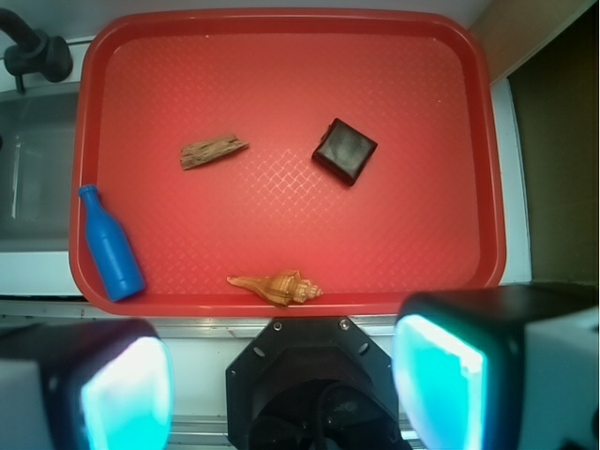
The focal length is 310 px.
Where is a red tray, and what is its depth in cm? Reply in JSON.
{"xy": [280, 57], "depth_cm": 32.8}
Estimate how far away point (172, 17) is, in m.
0.314
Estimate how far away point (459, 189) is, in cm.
31.8
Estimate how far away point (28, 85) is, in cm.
32.8
